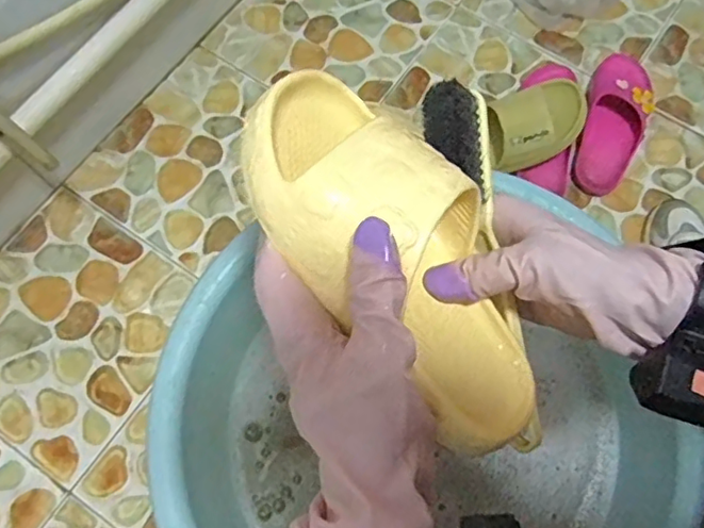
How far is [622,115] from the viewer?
2.867 ft

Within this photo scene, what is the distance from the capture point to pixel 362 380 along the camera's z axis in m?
0.283

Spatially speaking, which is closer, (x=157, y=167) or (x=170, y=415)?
(x=170, y=415)

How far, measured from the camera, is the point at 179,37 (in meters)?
0.996

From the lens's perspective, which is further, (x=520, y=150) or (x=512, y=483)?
(x=520, y=150)

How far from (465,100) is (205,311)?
11.15 inches

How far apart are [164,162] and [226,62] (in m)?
0.192

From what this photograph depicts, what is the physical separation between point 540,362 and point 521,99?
0.388m

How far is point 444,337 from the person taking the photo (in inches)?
13.98

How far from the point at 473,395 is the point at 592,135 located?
64.9 centimetres

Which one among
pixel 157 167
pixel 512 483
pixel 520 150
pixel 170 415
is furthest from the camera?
pixel 157 167

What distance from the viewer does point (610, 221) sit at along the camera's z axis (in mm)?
865

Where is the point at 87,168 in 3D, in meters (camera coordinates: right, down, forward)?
(-0.378, -0.137, 0.928)

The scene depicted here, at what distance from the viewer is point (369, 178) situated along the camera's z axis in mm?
315

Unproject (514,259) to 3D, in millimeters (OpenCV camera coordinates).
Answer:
(90, -3, 339)

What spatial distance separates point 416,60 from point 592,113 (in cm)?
28.6

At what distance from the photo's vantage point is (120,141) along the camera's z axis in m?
0.945

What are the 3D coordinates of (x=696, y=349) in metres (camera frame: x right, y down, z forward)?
(0.185, 0.046, 0.322)

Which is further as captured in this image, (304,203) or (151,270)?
(151,270)

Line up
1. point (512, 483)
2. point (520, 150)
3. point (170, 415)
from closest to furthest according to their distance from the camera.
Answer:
point (170, 415) < point (512, 483) < point (520, 150)

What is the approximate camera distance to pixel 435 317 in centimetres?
35.7

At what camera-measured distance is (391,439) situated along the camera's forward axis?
0.932ft

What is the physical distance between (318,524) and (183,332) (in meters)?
0.279
